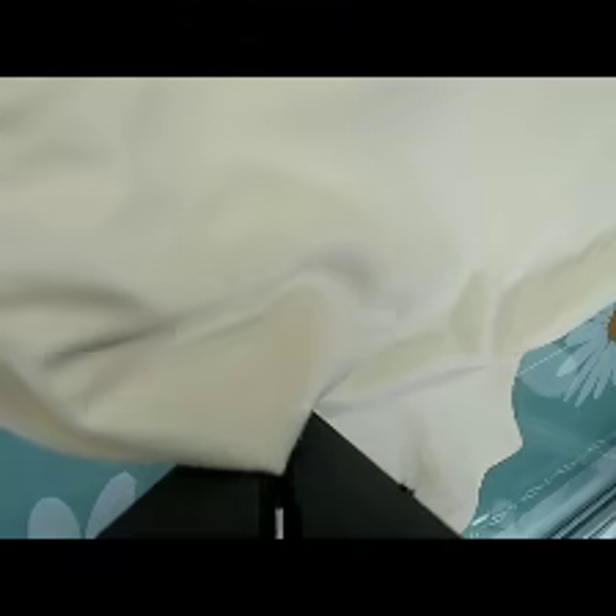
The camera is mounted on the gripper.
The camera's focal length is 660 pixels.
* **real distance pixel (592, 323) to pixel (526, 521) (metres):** 0.15
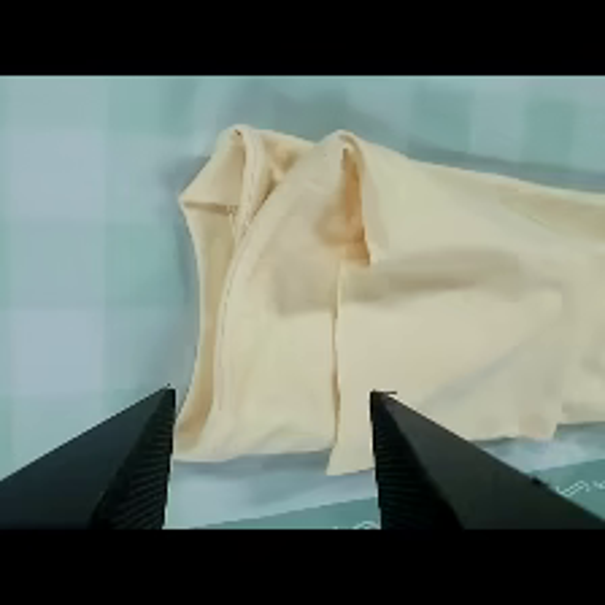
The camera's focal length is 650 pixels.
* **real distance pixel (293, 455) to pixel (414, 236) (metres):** 0.14
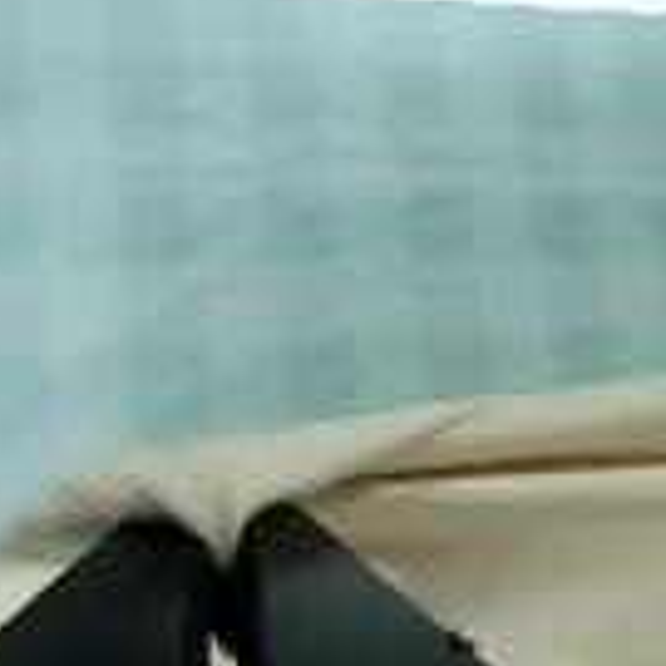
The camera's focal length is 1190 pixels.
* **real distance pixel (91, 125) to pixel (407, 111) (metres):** 0.17
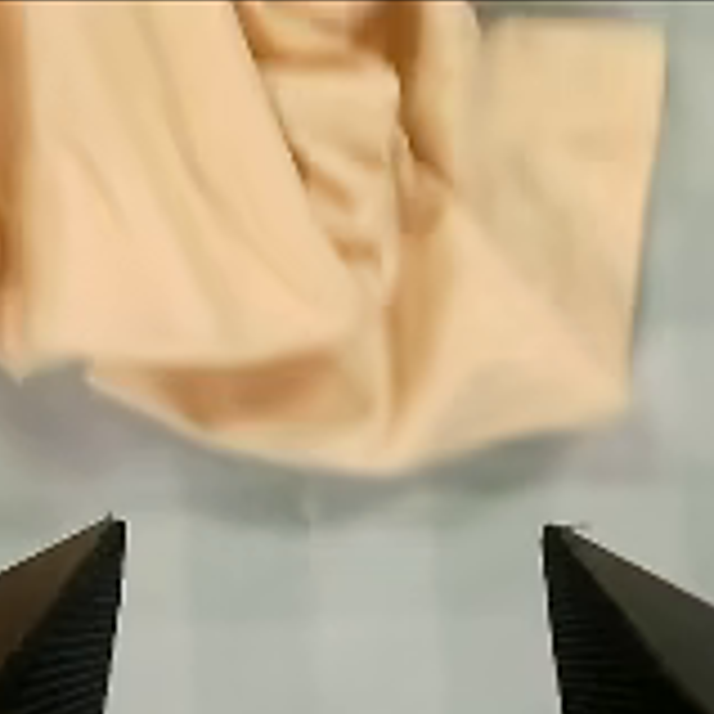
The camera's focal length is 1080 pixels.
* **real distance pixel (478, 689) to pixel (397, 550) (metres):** 0.05
